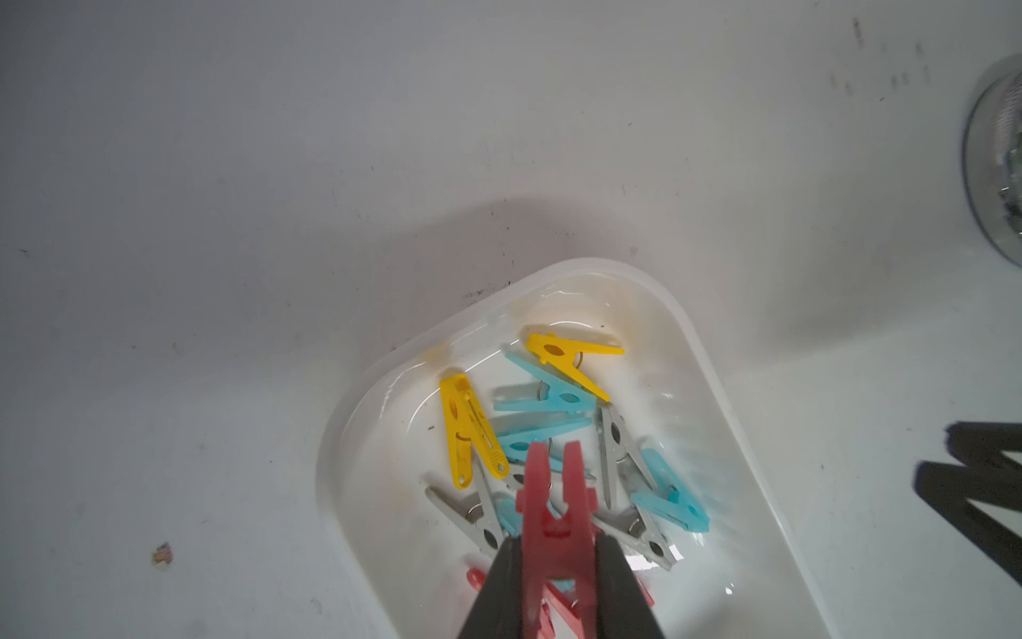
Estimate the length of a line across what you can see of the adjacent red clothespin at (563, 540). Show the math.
Actual size ~ 1.6 cm
Edges: (521, 540), (593, 540)
Size in pixels = 593 - 521 = 72 px
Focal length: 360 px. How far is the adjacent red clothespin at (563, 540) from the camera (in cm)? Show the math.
Depth = focal length * actual size / size in pixels = 360 * 1.6 / 72 = 8.0 cm
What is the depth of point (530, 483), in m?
0.085
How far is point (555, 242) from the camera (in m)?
0.216
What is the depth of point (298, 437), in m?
0.188
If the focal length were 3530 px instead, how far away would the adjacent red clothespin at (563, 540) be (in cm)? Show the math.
Depth = focal length * actual size / size in pixels = 3530 * 1.6 / 72 = 78.4 cm
